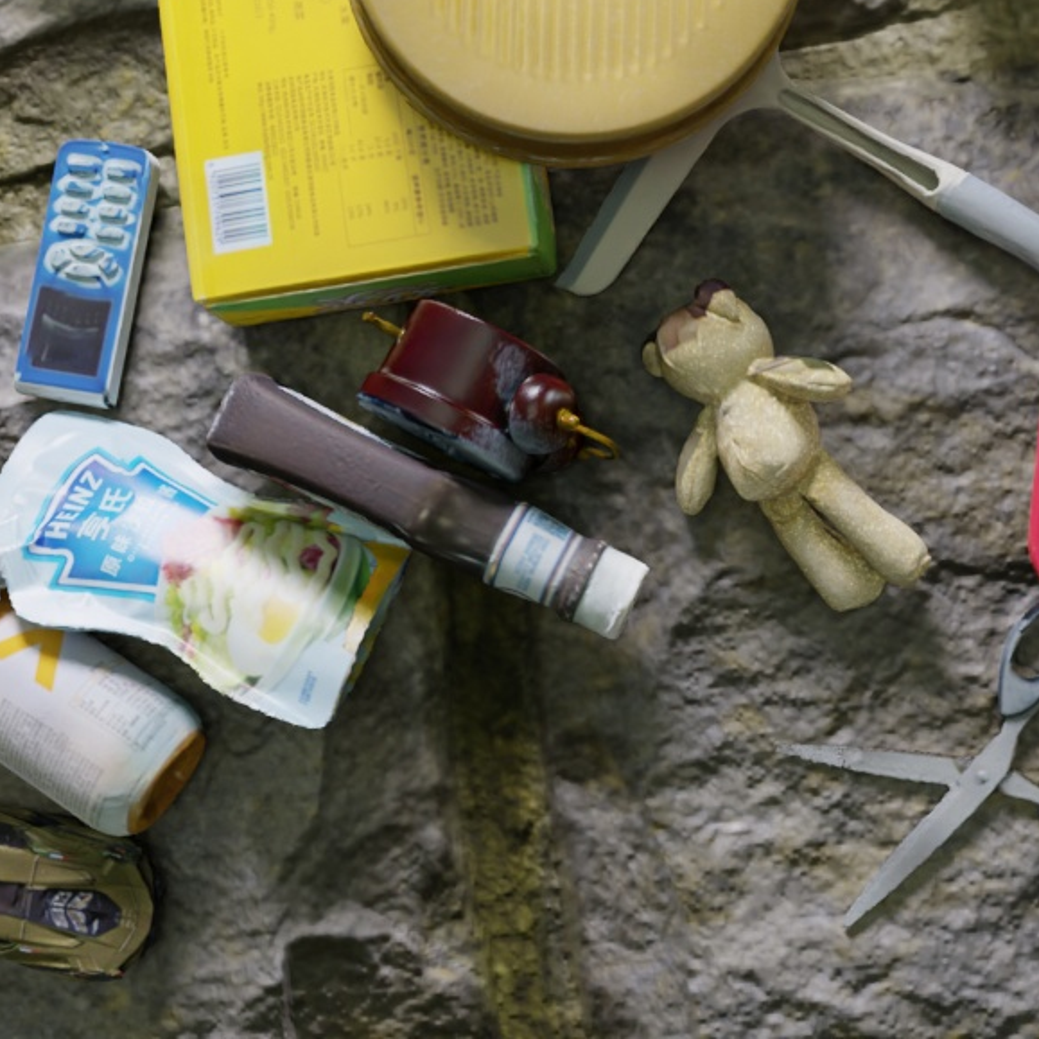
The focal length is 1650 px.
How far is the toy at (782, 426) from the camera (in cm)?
71.1
